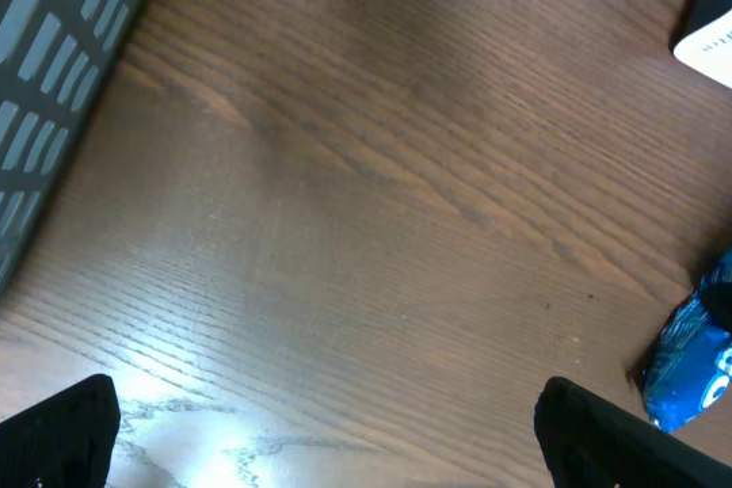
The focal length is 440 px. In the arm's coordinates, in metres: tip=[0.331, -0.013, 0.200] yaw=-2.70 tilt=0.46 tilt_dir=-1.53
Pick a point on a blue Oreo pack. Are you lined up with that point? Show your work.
Blue Oreo pack: at (698, 361)
Where the gripper would land: (263, 285)
Offset right in the picture ≈ 0.326 m
Offset up in the picture ≈ -0.058 m
Picture right, in the arm's axes = (cos(yaw), sin(yaw)) = (cos(-2.70), sin(-2.70)) = (-0.904, -0.427)
Picture up, in the arm's axes = (-sin(yaw), cos(yaw)) = (0.427, -0.904)
Move = offset right * picture right + offset up * picture up = 0.326 * (-0.904, -0.427) + (-0.058) * (0.427, -0.904) = (-0.319, -0.087) m
Target = tip + move = (0.331, -0.013) + (-0.319, -0.087) = (0.012, -0.100) m
Length of the move = sqrt((-0.319)^2 + (-0.087)^2) = 0.331 m
Lined up (within 0.02 m)? 0.331 >= 0.02, so no
